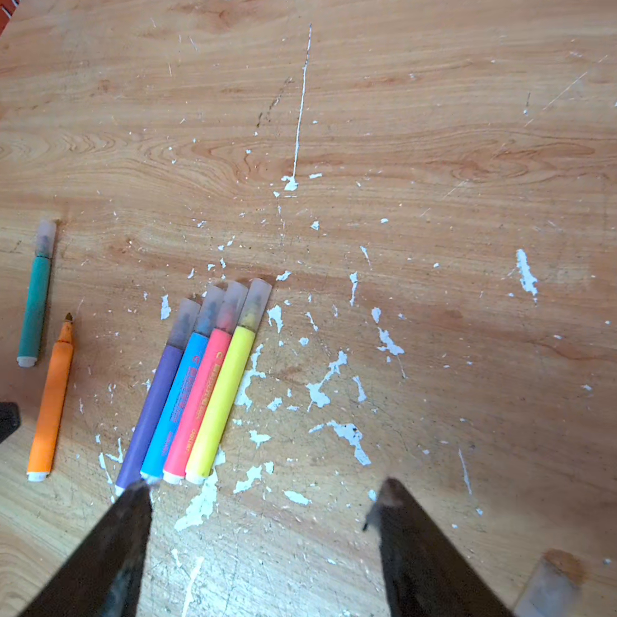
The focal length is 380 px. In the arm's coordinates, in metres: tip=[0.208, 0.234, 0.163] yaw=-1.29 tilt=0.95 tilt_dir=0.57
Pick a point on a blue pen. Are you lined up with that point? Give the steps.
Blue pen: at (174, 408)
Going straight down, the gripper lands at: (353, 480)
Gap right in the image ~ -0.116 m
Gap up in the image ~ 0.043 m
Image right, in the arm's axes = (cos(yaw), sin(yaw)) = (cos(-1.29), sin(-1.29)) = (0.277, -0.961)
Image up, in the arm's axes = (-sin(yaw), cos(yaw)) = (0.961, 0.277)
Move = gap right * image right + gap up * image up = -0.116 * (0.277, -0.961) + 0.043 * (0.961, 0.277) = (0.009, 0.123) m
Goal = tip + move = (0.208, 0.234) + (0.009, 0.123) = (0.217, 0.357) m
Distance to move = sqrt(0.009**2 + 0.123**2) = 0.123 m
Lined up (within 0.02 m)? 0.123 >= 0.02, so no
